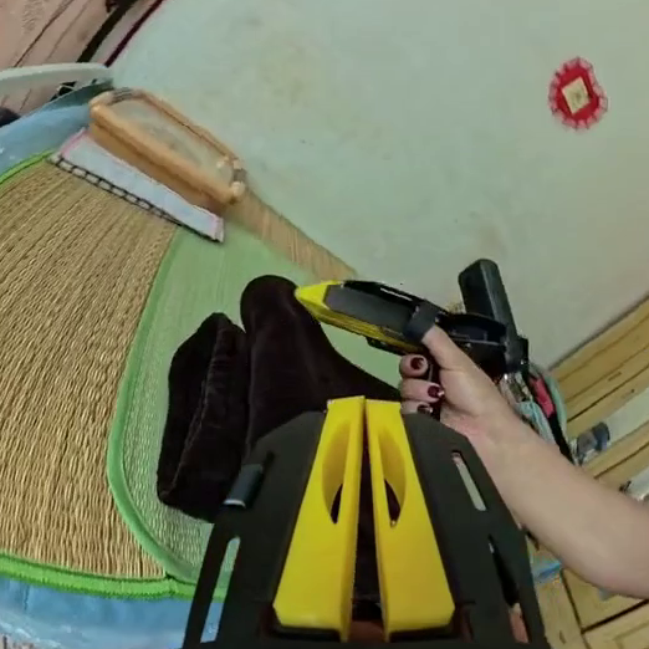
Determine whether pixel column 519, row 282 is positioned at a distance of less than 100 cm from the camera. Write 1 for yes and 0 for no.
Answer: 0
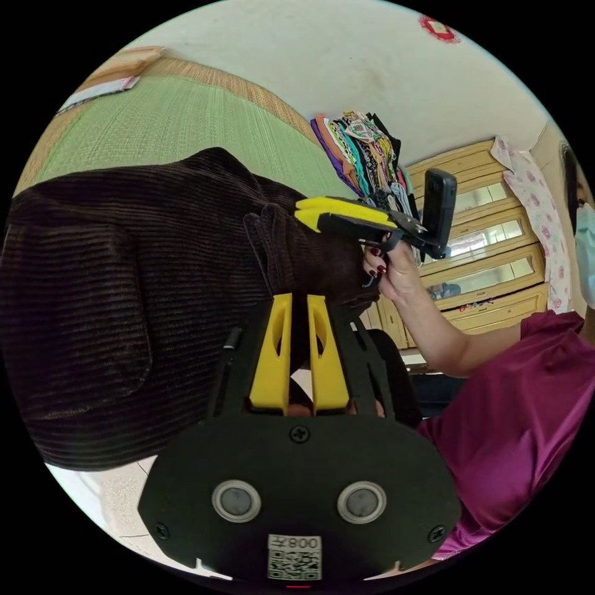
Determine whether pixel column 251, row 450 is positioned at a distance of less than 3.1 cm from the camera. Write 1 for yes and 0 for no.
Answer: 0
